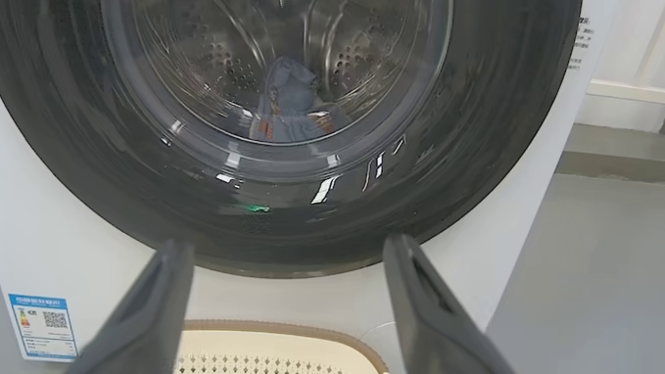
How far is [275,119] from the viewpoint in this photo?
460 mm

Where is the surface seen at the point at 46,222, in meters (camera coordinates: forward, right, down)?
(0.455, -0.283, 0.036)

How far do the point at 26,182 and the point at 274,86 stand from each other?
0.250 metres

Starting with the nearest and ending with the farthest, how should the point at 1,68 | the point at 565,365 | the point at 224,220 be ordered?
1. the point at 1,68
2. the point at 224,220
3. the point at 565,365

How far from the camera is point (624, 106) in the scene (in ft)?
4.559

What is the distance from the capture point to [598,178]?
51.43 inches

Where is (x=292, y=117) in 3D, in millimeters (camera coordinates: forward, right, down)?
(460, -40, -67)

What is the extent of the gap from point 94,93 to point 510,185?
1.286 ft

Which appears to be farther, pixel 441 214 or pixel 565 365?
pixel 565 365

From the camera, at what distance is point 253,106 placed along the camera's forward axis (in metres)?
0.453

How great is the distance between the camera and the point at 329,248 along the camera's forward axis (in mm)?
458

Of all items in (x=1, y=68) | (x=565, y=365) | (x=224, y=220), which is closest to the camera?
(x=1, y=68)

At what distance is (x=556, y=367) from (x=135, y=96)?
66.4 cm

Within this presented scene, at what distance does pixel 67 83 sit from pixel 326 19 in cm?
22.3

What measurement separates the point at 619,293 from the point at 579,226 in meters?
0.222

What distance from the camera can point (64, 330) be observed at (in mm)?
538

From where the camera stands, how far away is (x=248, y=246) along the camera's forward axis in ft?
1.488

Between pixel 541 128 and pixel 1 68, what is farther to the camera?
pixel 541 128

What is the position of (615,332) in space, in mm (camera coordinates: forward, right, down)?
(788, 445, 230)

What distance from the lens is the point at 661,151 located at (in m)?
1.332

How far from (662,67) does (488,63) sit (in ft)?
3.949

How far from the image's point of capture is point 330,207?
1.477ft
